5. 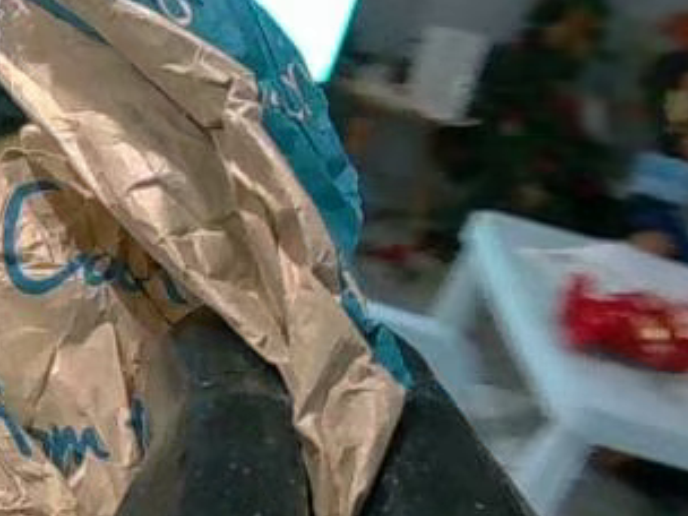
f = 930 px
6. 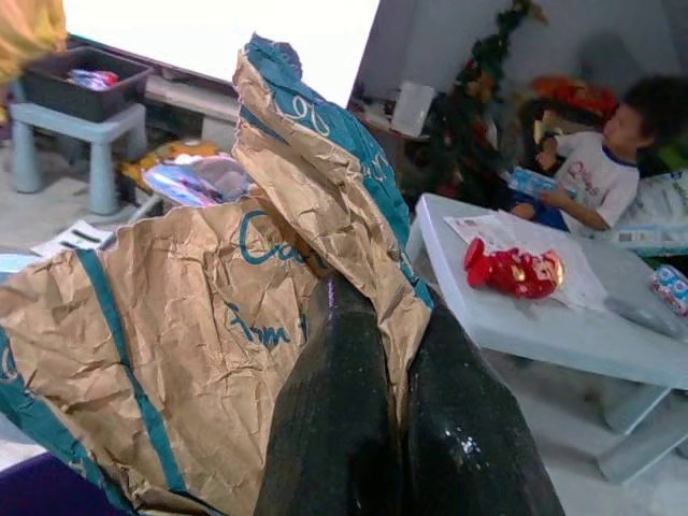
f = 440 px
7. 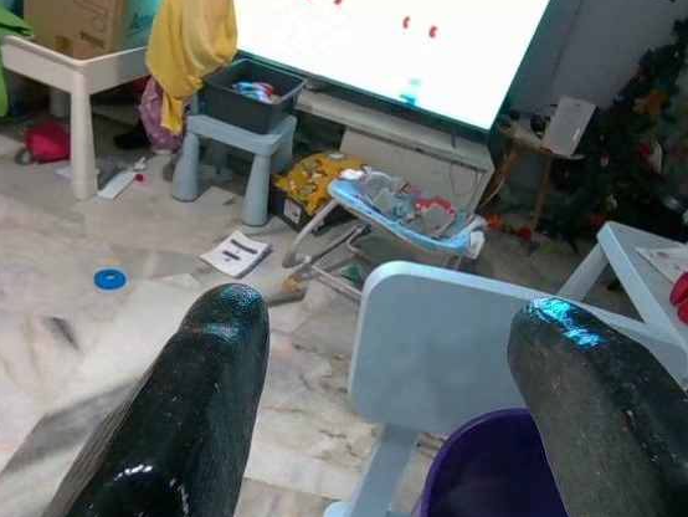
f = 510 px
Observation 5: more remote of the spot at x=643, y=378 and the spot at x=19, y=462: The spot at x=643, y=378.
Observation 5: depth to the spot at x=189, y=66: 90 millimeters.
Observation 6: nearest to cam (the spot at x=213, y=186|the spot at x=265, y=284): The spot at x=265, y=284.
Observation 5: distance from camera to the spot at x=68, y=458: 112 millimeters.
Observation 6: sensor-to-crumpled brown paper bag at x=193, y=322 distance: 111 millimeters.
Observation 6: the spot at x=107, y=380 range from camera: 92 millimeters.
